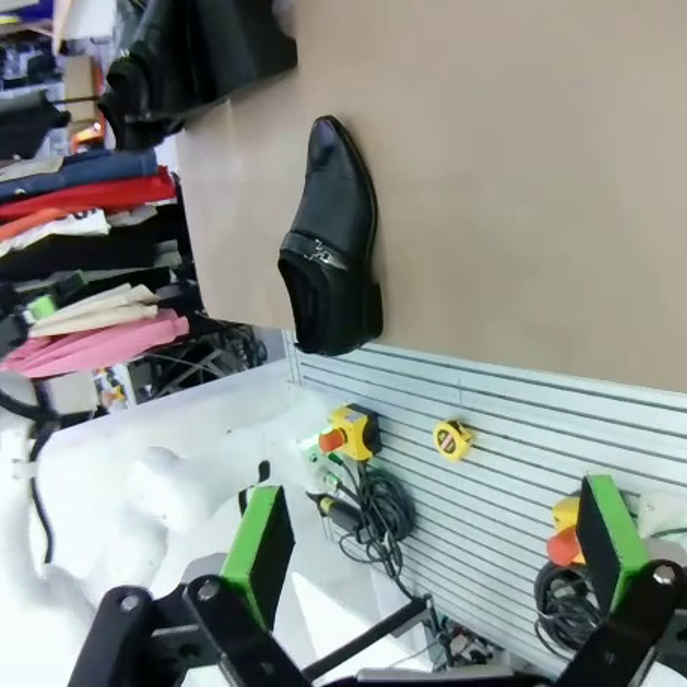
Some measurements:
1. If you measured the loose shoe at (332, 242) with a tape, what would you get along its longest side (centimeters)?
27.8cm.
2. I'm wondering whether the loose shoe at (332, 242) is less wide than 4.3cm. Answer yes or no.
No.
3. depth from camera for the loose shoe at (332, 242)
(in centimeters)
58.3cm.
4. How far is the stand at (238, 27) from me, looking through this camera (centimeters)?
58.1cm.
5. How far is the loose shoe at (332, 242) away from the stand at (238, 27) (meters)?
0.317m.
